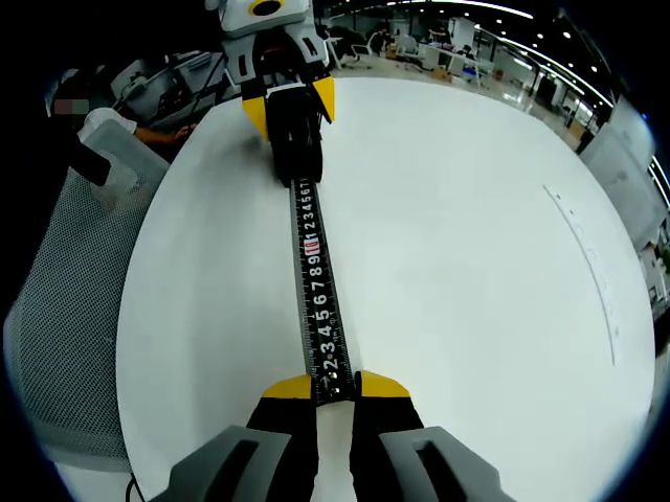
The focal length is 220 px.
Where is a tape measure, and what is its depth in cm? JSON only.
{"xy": [325, 342], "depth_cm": 11.9}
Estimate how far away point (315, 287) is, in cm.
13.5
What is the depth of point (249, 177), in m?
0.200
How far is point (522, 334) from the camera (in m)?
0.121
